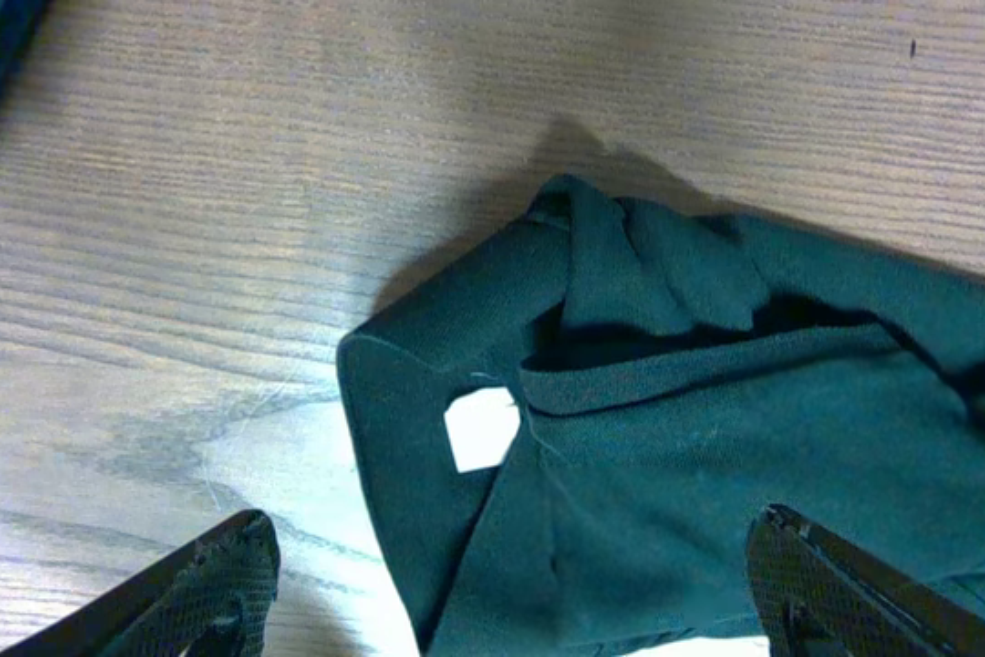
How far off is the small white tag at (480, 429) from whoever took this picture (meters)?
0.232 metres

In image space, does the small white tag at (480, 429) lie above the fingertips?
yes

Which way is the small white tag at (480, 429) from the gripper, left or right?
left

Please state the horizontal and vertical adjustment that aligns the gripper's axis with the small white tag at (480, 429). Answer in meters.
0.013 metres left; 0.065 metres down

